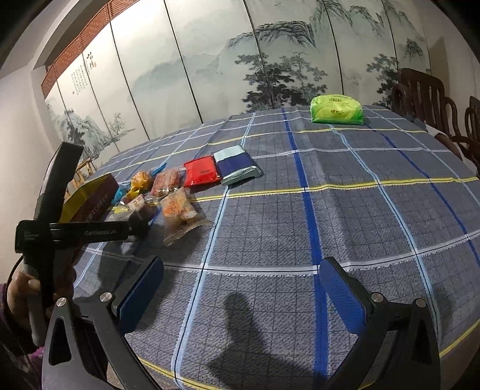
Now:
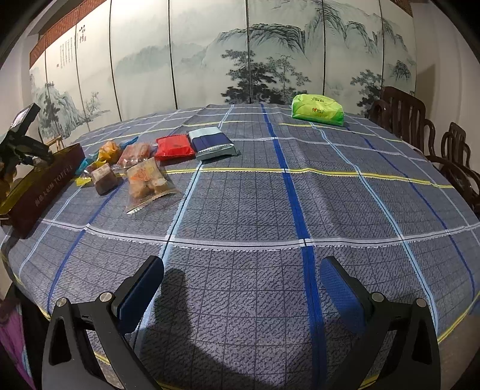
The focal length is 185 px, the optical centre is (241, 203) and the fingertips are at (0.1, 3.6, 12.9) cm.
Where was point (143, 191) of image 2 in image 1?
[177, 223]
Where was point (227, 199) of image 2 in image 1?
[251, 226]
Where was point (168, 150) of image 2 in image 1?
[195, 177]
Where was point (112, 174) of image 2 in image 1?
[147, 205]
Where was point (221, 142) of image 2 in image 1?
[244, 165]
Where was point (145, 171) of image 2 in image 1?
[176, 203]
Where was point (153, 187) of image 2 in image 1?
[186, 219]
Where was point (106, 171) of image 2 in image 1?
[141, 204]
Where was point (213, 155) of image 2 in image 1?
[237, 179]
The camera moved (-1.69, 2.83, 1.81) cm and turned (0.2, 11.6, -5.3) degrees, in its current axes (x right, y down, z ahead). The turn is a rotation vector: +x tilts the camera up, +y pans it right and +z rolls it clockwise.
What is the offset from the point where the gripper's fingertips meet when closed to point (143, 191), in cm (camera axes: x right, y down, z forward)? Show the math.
Match in image 1: (177, 223)
Lens distortion: too large to triangulate
Depth by eye ≈ 17.2 cm
Right of the camera ≈ -10.1 cm
Down from the camera ≈ -1.2 cm
Offset = (right, down, depth) - fingertips = (-10.1, -1.2, 17.2) - (0.1, 3.6, 12.9) = (-10.2, -4.8, 4.3) cm
Between the fingers? no
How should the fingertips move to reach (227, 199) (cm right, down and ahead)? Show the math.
Match in image 1: (251, 226)
Lens distortion: small
Without the rotation = (251, 226) rotated by (-0.2, -11.6, 5.3) degrees = (211, 226)
Shift in y = 226 - 199 = 27 px
Pixels from centre = 226 - 203 = 23 px
Depth = (focal length · move down - pixels from centre · move ahead) / shift = (185 · 2.83 - 23 · 1.81) / 27 = (523.55 - 41.63) / 27 = 481.92 / 27 = 17.8 cm
Right of the camera = (x - centre x) · depth / focal length = (227 - 241) · 17.8 / 185 = -1.3 cm
Down from the camera = (y - centre y) · depth / focal length = (199 - 203) · 17.8 / 185 = -0.4 cm
Offset = (right, down, depth) - fingertips = (-1.3, -0.4, 17.8) - (0.1, 3.6, 12.9) = (-1.4, -4.0, 4.9) cm
Between the fingers? no
